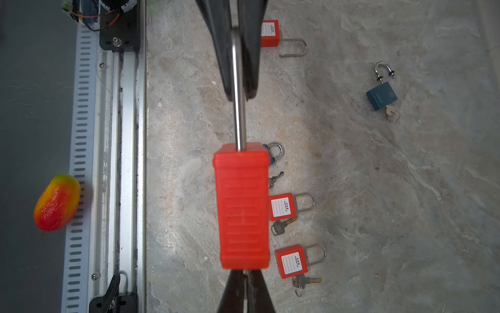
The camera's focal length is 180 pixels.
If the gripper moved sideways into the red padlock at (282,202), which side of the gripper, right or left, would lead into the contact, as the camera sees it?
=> right
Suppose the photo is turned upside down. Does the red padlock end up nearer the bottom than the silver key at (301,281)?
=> yes
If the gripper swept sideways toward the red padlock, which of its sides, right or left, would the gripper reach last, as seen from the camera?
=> right
